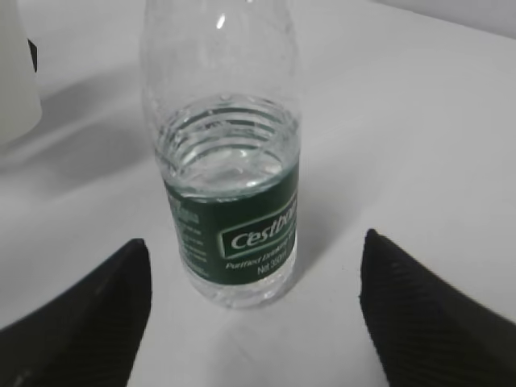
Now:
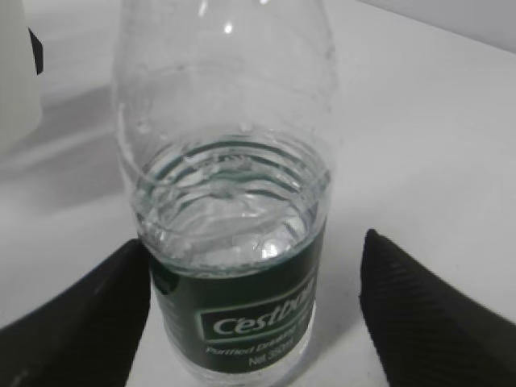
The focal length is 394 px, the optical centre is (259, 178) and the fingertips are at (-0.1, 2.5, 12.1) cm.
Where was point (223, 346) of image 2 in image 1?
[239, 259]
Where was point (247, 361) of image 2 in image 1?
[257, 270]
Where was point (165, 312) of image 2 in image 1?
[189, 243]
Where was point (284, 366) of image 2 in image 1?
[282, 274]
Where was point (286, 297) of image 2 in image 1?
[279, 213]
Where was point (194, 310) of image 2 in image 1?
[217, 231]
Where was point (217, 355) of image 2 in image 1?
[233, 270]
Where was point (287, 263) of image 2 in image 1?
[278, 185]
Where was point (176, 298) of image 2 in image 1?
[201, 225]
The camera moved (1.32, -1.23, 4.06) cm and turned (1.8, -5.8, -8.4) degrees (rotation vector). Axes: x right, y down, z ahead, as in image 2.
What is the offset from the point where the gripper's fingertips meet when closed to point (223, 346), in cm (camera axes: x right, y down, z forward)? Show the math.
In image 1: (239, 259)
Lens distortion: small
Corrected for the turn = (239, 259) rotated by (-1.8, 5.8, 8.4) degrees = (266, 271)
Shift in y = 271 - 346 = -75 px
Pixels from centre = 271 - 178 = 93 px
Depth = (focal length * move down - pixels from centre * move ahead) / shift = (394 * (-1.23) - 93 * 4.06) / (-75) = (-484.62 - 377.58) / (-75) = -862.2 / (-75) = 11.5 cm
Right of the camera = (x - centre x) * depth / focal length = (223 - 259) * 11.5 / 394 = -1.1 cm
Down from the camera = (y - centre y) * depth / focal length = (346 - 178) * 11.5 / 394 = 4.9 cm
Offset = (right, down, depth) - fingertips = (-1.1, 4.9, 11.5) - (-0.1, 2.5, 12.1) = (-1.0, 2.4, -0.6) cm
Between the fingers? no
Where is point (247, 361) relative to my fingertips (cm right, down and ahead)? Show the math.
In image 1: (257, 270)
Lens distortion: small
Corrected for the turn = (257, 270) rotated by (-1.8, 5.8, 8.4) degrees = (282, 285)
Shift in y = 285 - 361 = -76 px
Pixels from centre = 285 - 178 = 107 px
Depth = (focal length * move down - pixels from centre * move ahead) / shift = (394 * (-1.23) - 107 * 4.06) / (-76) = (-484.62 - 434.42) / (-76) = -919.04 / (-76) = 12.1 cm
Right of the camera = (x - centre x) * depth / focal length = (247 - 259) * 12.1 / 394 = -0.4 cm
Down from the camera = (y - centre y) * depth / focal length = (361 - 178) * 12.1 / 394 = 5.6 cm
Offset = (right, down, depth) - fingertips = (-0.4, 5.6, 12.1) - (-0.1, 2.5, 12.1) = (-0.3, 3.1, 0.0) cm
Between the fingers? no
